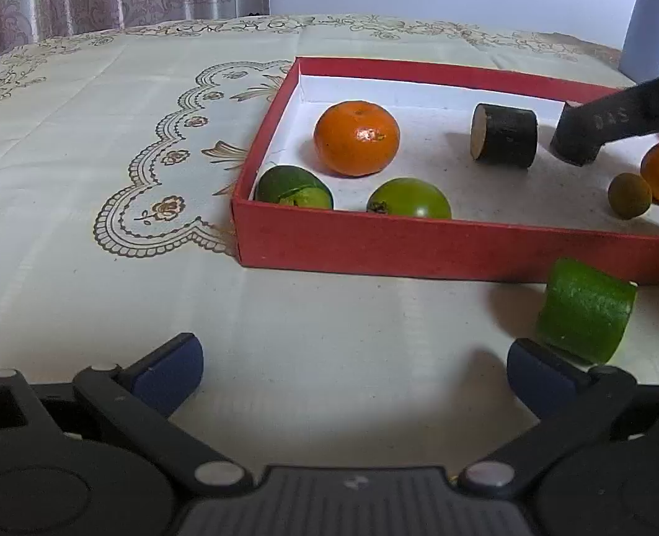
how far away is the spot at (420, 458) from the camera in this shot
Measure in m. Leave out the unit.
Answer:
0.130
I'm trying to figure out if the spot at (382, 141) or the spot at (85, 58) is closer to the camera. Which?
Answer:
spot at (382, 141)
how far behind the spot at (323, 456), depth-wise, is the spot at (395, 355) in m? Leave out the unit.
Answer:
0.030
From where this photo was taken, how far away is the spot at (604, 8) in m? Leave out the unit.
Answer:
0.856
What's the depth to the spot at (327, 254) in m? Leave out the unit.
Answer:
0.182
